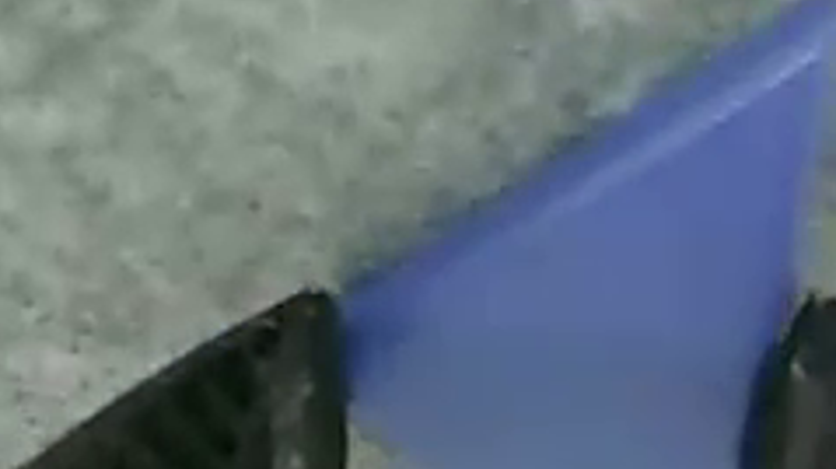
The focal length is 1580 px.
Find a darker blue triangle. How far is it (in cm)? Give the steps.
Pixel: (596, 313)
Opposite edges: (384, 266), (765, 359)
Apparent size = √((765 − 384)² + (359 − 266)²) = 392 px
Real size ≈ 3.1 cm
Depth = focal length × real size ÷ apparent size = 1580 × 3.1 ÷ 392 = 12.5 cm
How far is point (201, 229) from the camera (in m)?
0.13
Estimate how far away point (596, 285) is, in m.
0.12
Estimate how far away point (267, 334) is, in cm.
12.1
